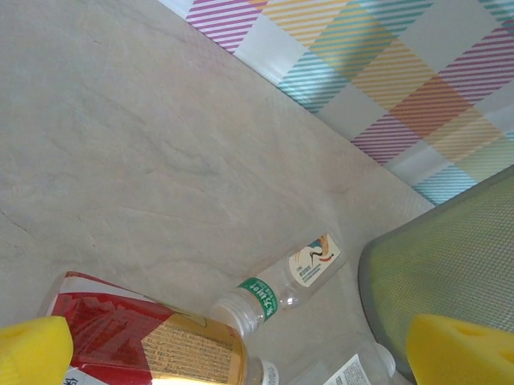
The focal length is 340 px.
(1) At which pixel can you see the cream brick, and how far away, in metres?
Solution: I don't see the cream brick anywhere in the frame.
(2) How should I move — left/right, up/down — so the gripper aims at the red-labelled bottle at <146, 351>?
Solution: Left 0.056 meters, down 0.100 meters.
